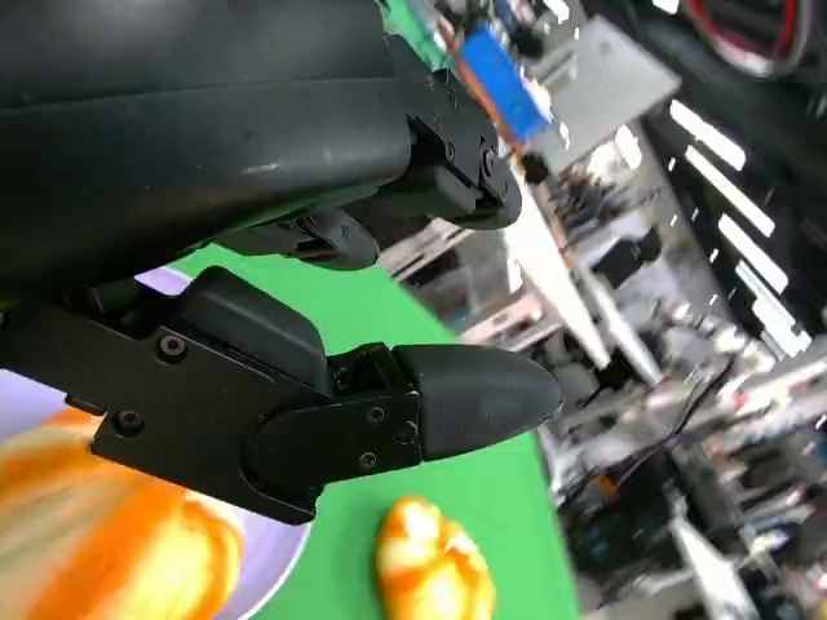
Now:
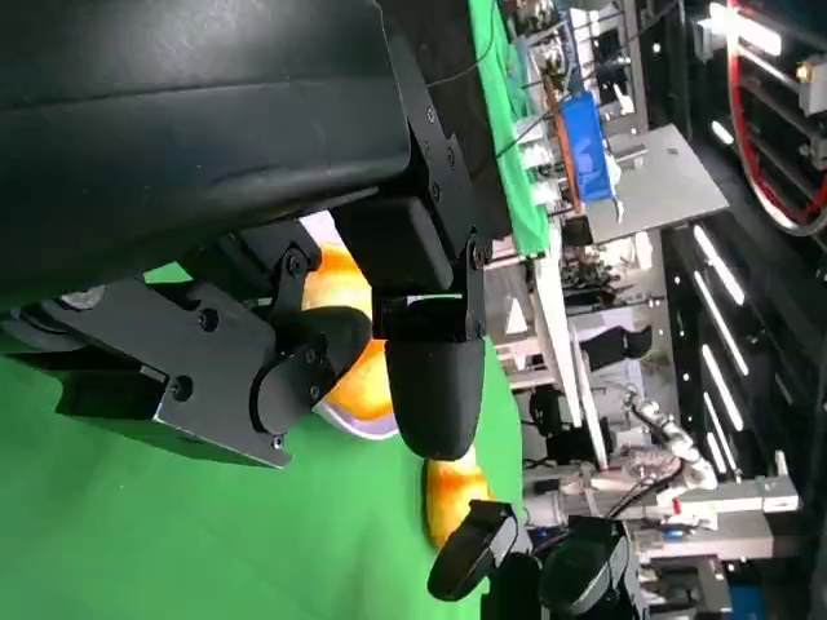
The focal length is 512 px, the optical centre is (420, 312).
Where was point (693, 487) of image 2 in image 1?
[751, 374]
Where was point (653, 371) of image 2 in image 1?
[677, 261]
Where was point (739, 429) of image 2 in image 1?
[781, 289]
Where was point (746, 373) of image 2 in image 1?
[772, 230]
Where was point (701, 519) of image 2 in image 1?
[771, 399]
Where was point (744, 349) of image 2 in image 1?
[764, 205]
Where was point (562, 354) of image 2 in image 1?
[563, 298]
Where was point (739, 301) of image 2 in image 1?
[739, 164]
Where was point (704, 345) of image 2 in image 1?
[722, 217]
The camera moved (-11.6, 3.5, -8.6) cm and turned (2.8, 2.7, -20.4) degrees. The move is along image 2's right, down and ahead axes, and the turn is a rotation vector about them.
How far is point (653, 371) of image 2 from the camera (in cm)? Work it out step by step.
In image 1: (677, 261)
Lens distortion: small
Corrected for the turn = (677, 261) rotated by (-2.8, -2.7, 20.4) degrees = (645, 373)
Parallax in x = 645 - 653 = -8 px, too small to triangulate
Estimated depth: about 582.7 cm
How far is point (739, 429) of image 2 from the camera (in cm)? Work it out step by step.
In image 1: (781, 289)
Lens distortion: small
Corrected for the turn = (781, 289) rotated by (-2.8, -2.7, 20.4) degrees = (730, 434)
Parallax in x = 730 - 739 = -9 px, too small to triangulate
Estimated depth: about 550.2 cm
